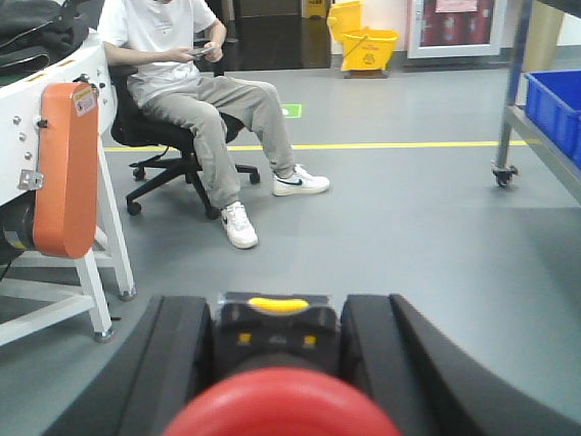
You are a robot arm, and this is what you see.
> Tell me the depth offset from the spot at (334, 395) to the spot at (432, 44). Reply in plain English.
The depth offset of the spot at (432, 44) relative to the spot at (334, 395) is 3.86 m.
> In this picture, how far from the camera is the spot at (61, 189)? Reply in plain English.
The distance from the camera to the spot at (61, 189) comes out to 1.19 m.
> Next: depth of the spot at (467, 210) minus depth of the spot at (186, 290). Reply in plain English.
The extra depth of the spot at (467, 210) over the spot at (186, 290) is 0.37 m.
